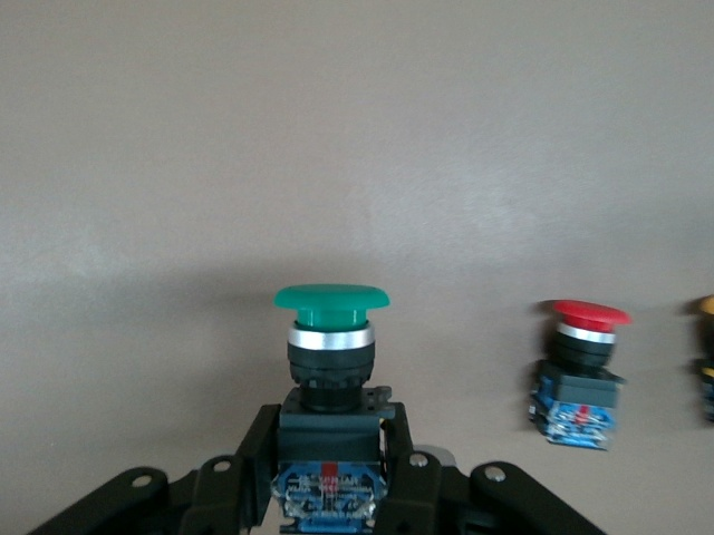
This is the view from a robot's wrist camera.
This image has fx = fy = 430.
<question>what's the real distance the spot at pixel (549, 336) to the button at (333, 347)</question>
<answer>172 millimeters</answer>
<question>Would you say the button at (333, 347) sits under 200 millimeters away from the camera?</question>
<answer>Yes</answer>
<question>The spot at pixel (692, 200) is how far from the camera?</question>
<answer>252 millimeters</answer>
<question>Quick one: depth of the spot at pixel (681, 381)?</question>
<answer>258 millimeters</answer>
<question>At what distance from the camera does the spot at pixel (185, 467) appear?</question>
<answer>257 millimeters</answer>
